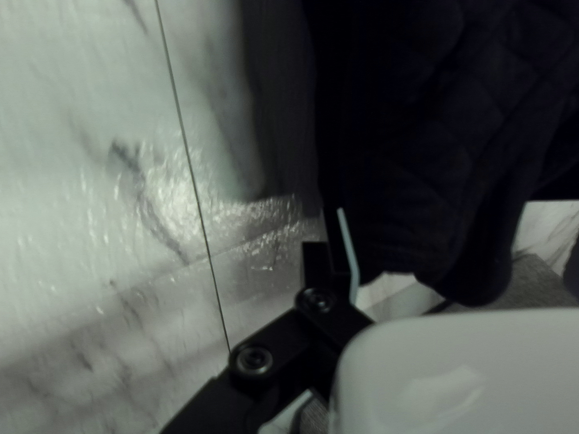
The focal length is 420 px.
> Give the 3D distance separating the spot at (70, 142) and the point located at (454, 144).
Approx. 6.0 inches.
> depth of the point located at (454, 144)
Approx. 6.6 inches.
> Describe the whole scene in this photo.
A dim, slightly blurry view shows a shiny white marble-patterned surface with grey veins and a thin dark seam on the left. Dark quilted fabric fills much of the upper right. A black jointed mechanism with round bolts and a smooth, rounded white object are at the bottom.
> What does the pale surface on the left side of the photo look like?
It is a glossy, white marble-patterned surface with grey veins and a thin dark seam.
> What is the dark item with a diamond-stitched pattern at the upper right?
Dark quilted fabric
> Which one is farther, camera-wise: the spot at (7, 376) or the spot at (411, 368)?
The spot at (7, 376).
